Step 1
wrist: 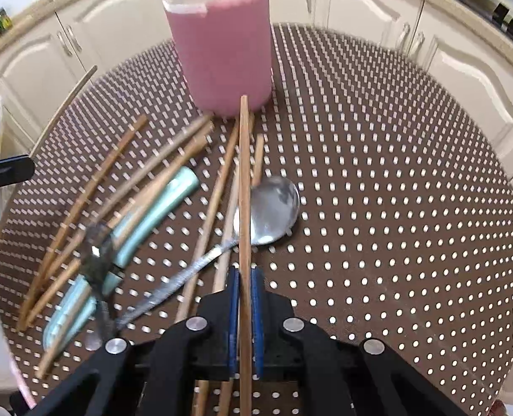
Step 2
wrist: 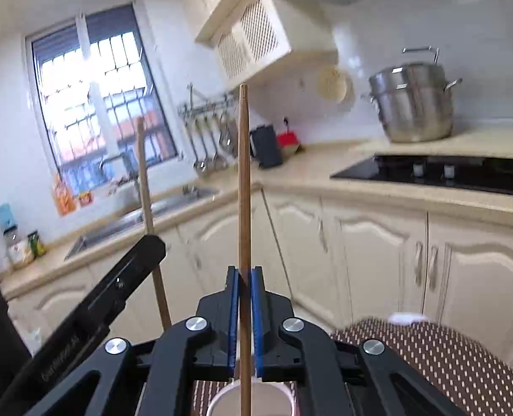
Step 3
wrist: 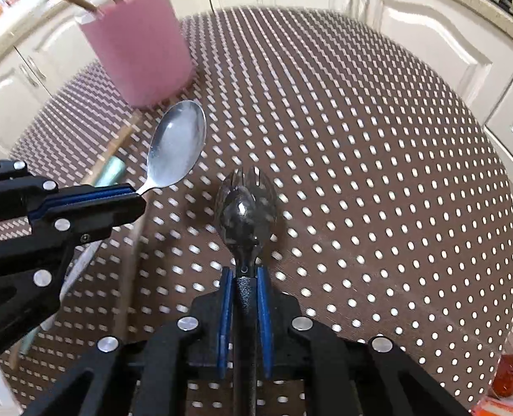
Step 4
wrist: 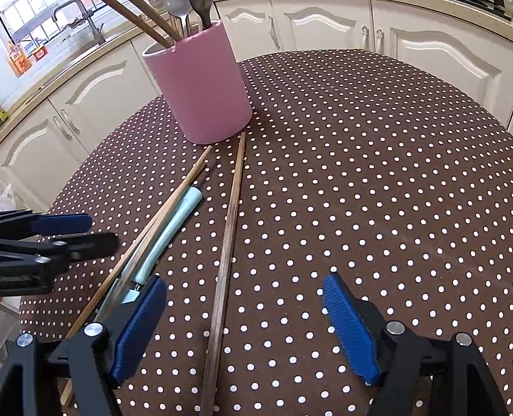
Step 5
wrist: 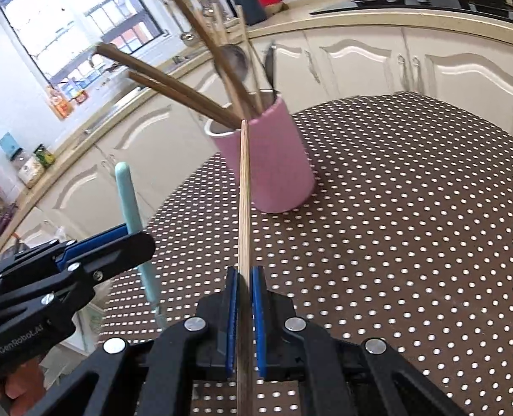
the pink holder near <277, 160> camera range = 10.0 inches
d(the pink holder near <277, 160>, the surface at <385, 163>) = 5.3 inches
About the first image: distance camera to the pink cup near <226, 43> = 6.5 inches
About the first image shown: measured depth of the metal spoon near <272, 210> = 6.5 inches
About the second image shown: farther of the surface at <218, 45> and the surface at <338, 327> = the surface at <218, 45>
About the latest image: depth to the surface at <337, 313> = 7.7 inches
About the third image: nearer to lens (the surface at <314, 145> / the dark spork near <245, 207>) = the dark spork near <245, 207>
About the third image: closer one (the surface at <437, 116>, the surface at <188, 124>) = the surface at <188, 124>
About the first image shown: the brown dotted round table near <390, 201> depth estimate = 7.0 inches
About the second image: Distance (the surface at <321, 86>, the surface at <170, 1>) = 48.7 inches
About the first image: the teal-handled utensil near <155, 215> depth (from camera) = 6.7 inches
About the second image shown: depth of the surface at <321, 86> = 51.6 inches
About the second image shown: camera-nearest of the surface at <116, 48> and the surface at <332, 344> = the surface at <332, 344>
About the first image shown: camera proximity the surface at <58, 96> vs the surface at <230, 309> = the surface at <230, 309>
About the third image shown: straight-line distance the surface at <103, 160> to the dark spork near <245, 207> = 5.5 inches
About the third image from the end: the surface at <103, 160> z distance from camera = 7.3 inches
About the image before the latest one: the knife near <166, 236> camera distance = 7.4 inches
